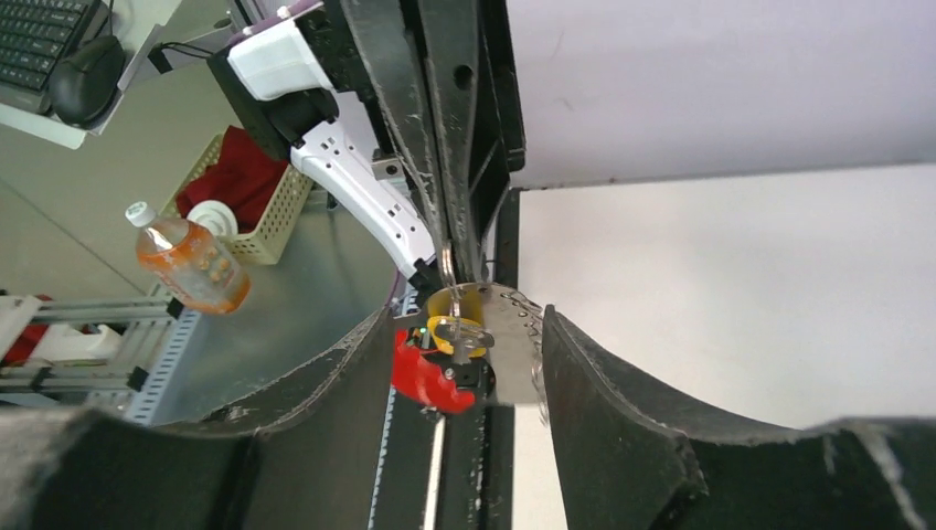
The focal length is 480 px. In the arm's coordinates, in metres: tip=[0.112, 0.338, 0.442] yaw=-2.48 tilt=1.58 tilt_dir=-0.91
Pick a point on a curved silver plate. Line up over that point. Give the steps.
Curved silver plate: pixel (511, 343)
Spot straight below the gripper: below the image
Error right in the image: about 0.011 m
Error up in the image: about 0.011 m
Image right, in the arm's axes = (cos(yaw), sin(yaw)) = (cos(-2.48), sin(-2.48)) = (-0.789, -0.614)
Image up, in the arm's axes = (-sin(yaw), cos(yaw)) = (0.614, -0.789)
Move = error right * image right + error up * image up = 0.011 * (-0.789, -0.614) + 0.011 * (0.614, -0.789) = (-0.002, -0.015) m
Goal = tip + move = (0.112, 0.338) + (-0.002, -0.015) = (0.110, 0.323) m
Distance to move = sqrt((-0.002)^2 + (-0.015)^2) = 0.015 m
Lined up to begin with (within 0.02 m)? 0.015 < 0.02, so yes
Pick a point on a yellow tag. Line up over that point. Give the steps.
Yellow tag: pixel (437, 332)
Spot straight below the gripper: below the image
Error right in the image: about -0.015 m
Error up in the image: about 0.013 m
Image right, in the arm's axes = (cos(yaw), sin(yaw)) = (cos(-2.48), sin(-2.48)) = (-0.789, -0.614)
Image up, in the arm's axes = (-sin(yaw), cos(yaw)) = (0.614, -0.789)
Move = error right * image right + error up * image up = -0.015 * (-0.789, -0.614) + 0.013 * (0.614, -0.789) = (0.020, -0.001) m
Goal = tip + move = (0.112, 0.338) + (0.020, -0.001) = (0.132, 0.337) m
Distance to move = sqrt(0.020^2 + (-0.001)^2) = 0.02002 m
Lined up to begin with (within 0.02 m)? 0.02002 >= 0.02, so no
